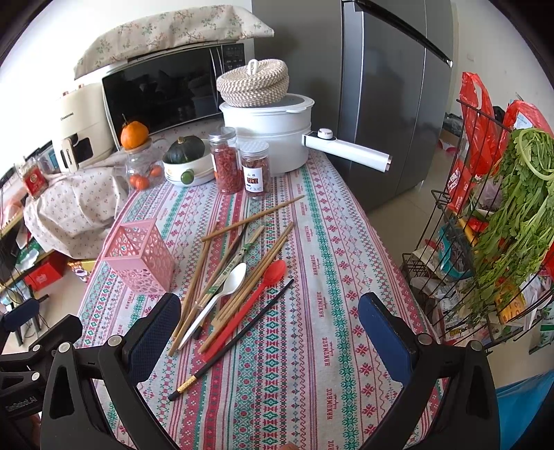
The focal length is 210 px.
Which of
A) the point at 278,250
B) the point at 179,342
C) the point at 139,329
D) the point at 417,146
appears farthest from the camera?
the point at 417,146

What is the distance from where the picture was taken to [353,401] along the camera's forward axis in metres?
0.177

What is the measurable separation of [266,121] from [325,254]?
0.295 m

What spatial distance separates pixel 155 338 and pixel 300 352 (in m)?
0.210

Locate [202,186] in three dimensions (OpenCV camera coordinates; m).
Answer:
(-0.174, -0.120, 0.510)

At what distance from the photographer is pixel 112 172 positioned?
519mm

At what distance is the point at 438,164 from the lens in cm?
126.5

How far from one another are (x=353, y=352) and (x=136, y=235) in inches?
14.18

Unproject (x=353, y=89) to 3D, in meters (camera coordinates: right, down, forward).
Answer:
(0.220, -0.388, 0.441)

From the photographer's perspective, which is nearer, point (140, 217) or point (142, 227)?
point (142, 227)

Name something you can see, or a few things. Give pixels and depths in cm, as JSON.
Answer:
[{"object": "tablecloth", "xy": [312, 346], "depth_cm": 24.0}]

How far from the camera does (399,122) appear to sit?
575mm

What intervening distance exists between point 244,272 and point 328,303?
13.0cm

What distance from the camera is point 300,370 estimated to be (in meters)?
0.218

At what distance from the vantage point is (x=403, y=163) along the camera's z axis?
75.7cm

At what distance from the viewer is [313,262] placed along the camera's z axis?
0.338 metres

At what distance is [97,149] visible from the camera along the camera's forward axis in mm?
492

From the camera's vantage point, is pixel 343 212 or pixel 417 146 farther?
pixel 417 146
